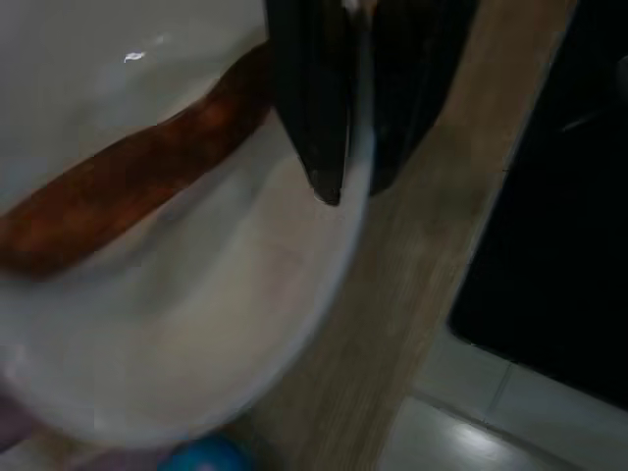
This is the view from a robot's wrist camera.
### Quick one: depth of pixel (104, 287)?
151 mm

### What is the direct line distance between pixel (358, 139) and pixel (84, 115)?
141 mm

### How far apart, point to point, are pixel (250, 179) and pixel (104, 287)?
70 mm

